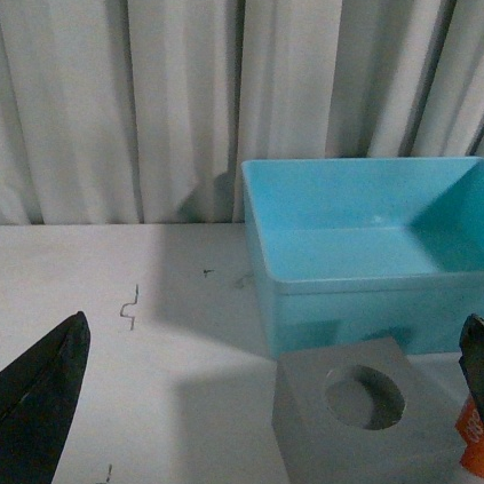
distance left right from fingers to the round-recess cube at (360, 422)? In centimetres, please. Maybe 7.9 centimetres right.
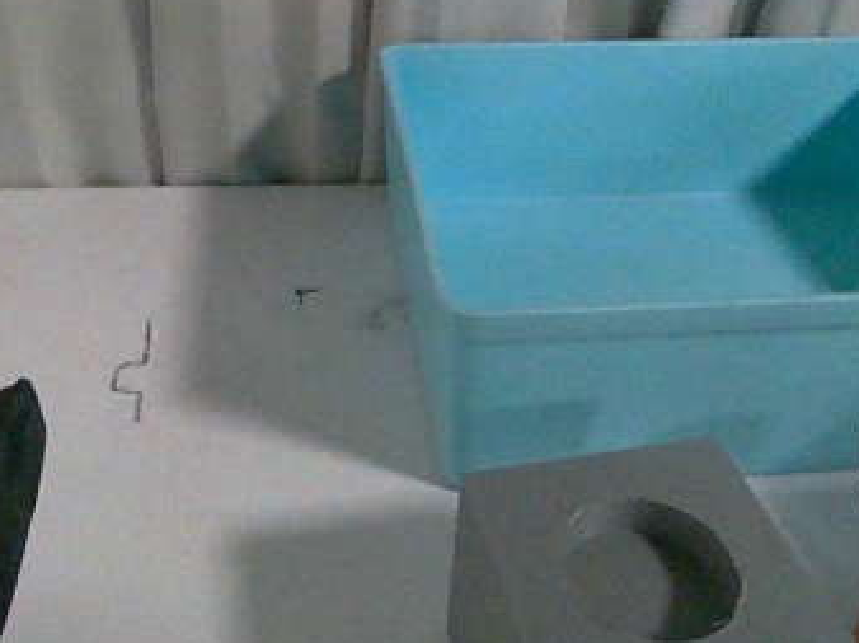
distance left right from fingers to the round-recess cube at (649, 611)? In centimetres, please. Maybe 8.1 centimetres right.
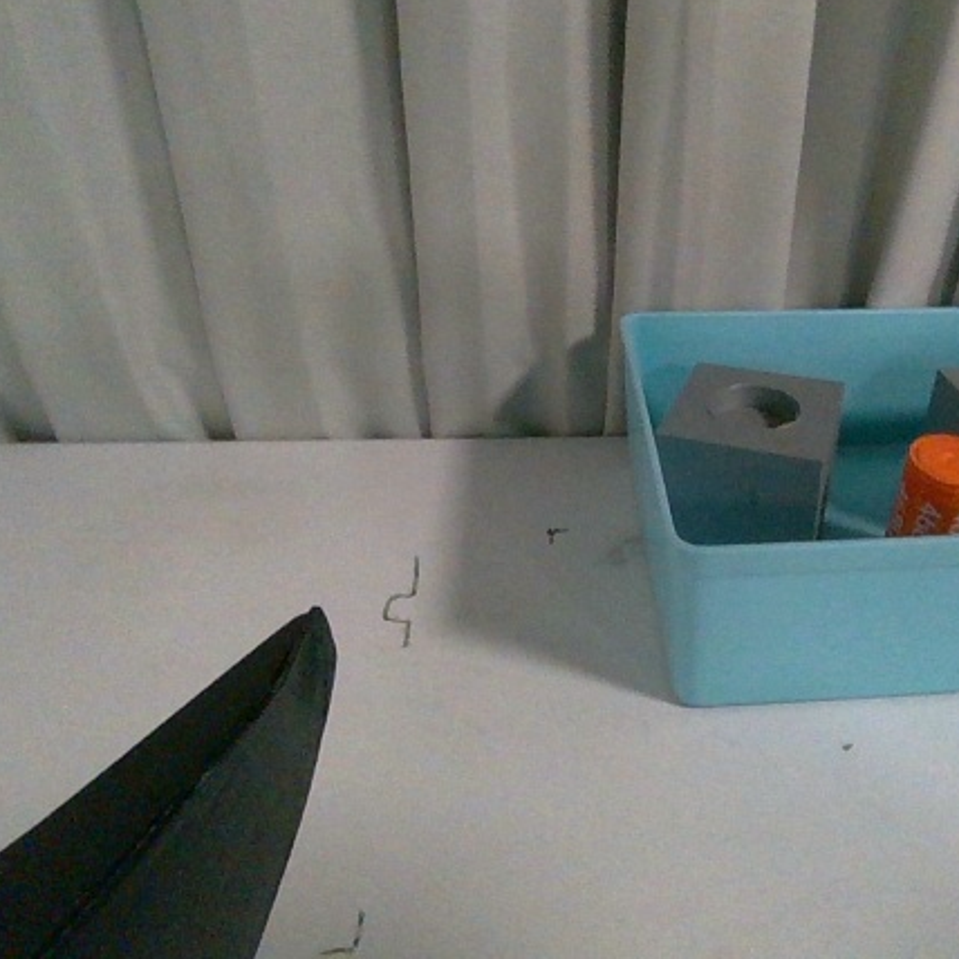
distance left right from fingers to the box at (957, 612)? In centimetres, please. Maybe 15.0 centimetres right.
